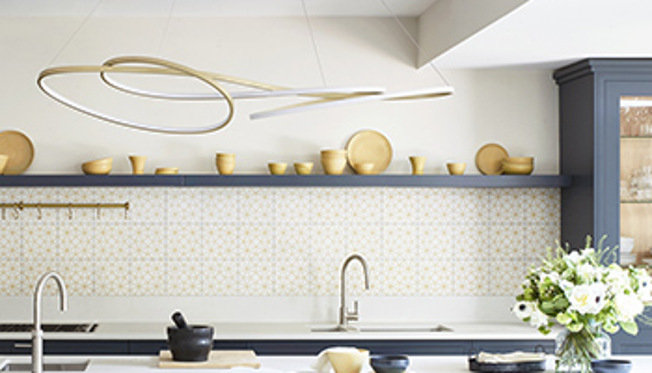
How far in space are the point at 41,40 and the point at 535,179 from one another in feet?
9.26

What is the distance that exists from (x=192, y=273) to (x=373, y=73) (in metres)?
1.51

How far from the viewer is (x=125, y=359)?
13.6ft

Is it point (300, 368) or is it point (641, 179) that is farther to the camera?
point (641, 179)

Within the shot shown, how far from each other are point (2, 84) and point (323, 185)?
1.86m

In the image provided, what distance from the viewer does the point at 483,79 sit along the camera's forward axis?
19.7 ft

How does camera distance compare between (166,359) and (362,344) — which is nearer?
(166,359)

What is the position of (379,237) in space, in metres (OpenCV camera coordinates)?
(0.29, 0.29, 5.87)

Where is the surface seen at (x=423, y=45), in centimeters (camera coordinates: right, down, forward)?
(53, -77, 576)

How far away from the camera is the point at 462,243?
19.5ft

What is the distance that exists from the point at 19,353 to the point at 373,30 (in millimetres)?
2605

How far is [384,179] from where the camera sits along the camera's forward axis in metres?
5.64

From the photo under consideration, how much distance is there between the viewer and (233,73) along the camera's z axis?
5802 mm

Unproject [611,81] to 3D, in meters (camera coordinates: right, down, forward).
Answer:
(1.48, -0.55, 5.54)

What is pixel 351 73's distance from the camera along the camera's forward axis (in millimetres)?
5868

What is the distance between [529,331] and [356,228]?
1.08 m

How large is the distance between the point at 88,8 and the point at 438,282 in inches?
96.8

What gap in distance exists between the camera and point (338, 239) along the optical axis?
584 centimetres

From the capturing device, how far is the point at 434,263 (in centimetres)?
591

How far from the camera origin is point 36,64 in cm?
566
